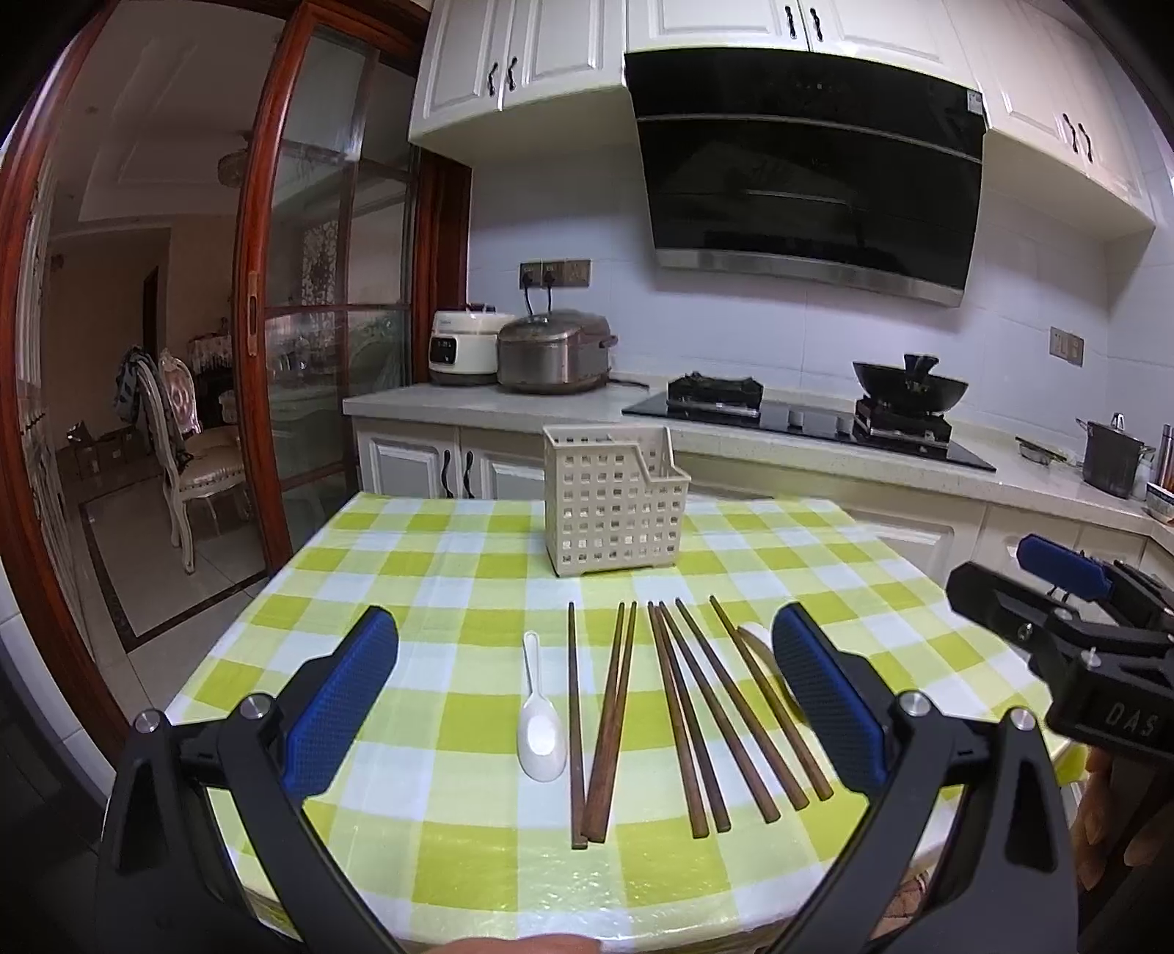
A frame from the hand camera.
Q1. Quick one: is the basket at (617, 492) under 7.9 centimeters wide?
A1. No.

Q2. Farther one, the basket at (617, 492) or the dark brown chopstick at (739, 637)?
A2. The basket.

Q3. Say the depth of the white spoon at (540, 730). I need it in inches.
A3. 10.3 inches.

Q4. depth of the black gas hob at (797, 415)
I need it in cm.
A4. 79.5 centimeters.

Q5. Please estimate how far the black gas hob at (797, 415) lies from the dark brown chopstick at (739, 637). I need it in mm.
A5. 561 millimeters.

